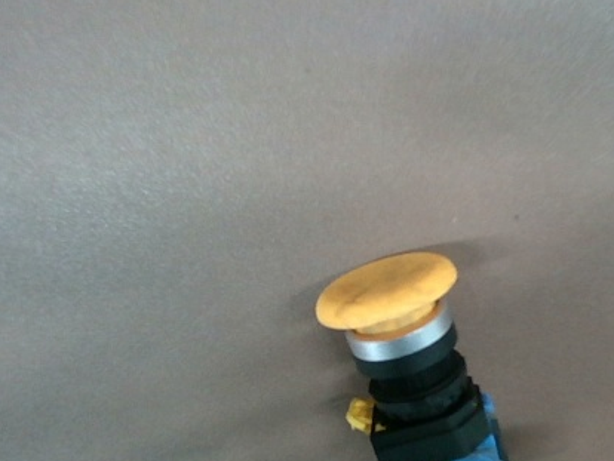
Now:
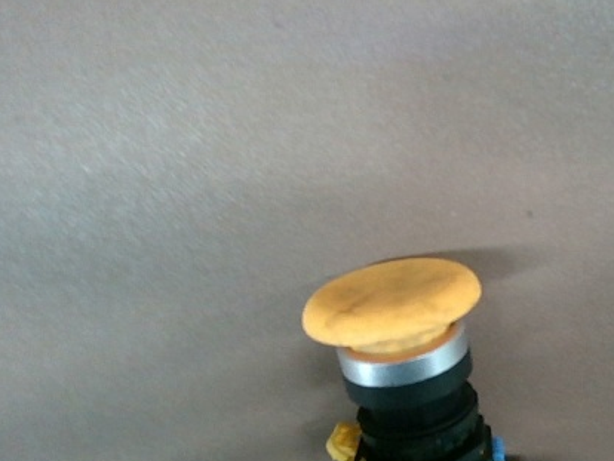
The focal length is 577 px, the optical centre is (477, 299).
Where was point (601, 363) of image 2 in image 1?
[575, 336]
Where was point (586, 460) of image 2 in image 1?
[565, 417]
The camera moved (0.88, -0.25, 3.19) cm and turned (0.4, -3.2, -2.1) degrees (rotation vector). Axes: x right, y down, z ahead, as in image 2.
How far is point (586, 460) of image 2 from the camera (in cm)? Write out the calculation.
Match in image 1: (565, 417)
Lens distortion: small
Corrected for the turn = (565, 417) rotated by (-0.4, 3.2, 2.1) degrees = (594, 426)
Shift in y = 426 - 460 = -34 px
Pixels from centre = 426 - 299 = 127 px
Depth = (focal length × move down - pixels from centre × move ahead) / shift = (577 × (-0.25) - 127 × 3.19) / (-34) = (-144.25 - 405.13) / (-34) = -549.38 / (-34) = 16.2 cm
